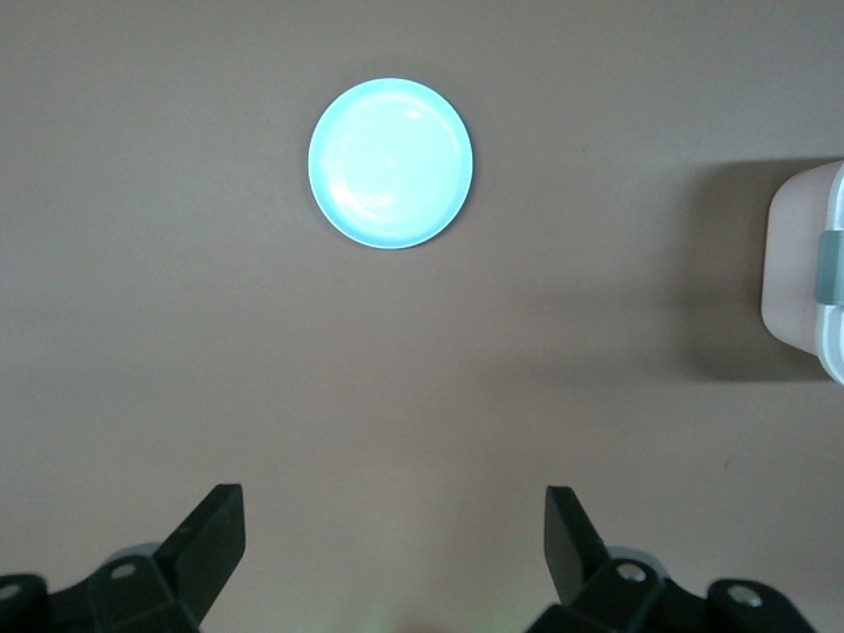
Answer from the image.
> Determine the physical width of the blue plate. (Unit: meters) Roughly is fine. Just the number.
0.18
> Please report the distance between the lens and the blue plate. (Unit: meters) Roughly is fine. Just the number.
0.58
